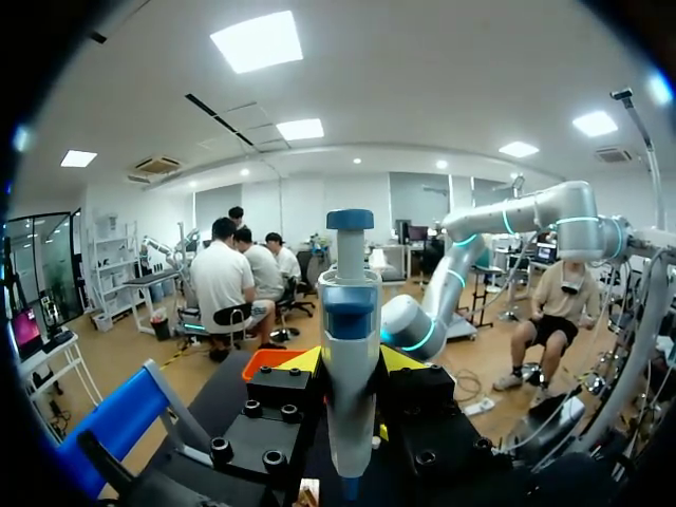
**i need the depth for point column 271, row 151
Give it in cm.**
339.8 cm

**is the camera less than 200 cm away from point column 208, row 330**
yes

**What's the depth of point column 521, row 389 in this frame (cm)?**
115.7 cm

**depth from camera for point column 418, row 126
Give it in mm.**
2677 mm

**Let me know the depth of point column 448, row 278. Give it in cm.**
57.6 cm

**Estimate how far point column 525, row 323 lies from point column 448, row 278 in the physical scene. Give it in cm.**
118.2 cm

